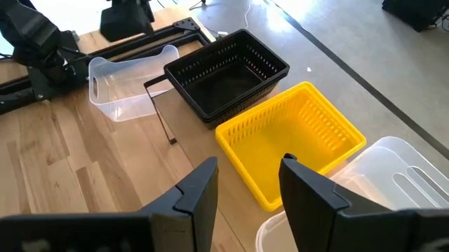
With respect to the yellow basket at <295, 124>, the fingertips show up on the left side of the frame.
The move from the yellow basket at <295, 124> to the black basket at <223, 76> in camera left/right, up/down and forward/back is 11 cm to the left, 9 cm up and 8 cm forward.
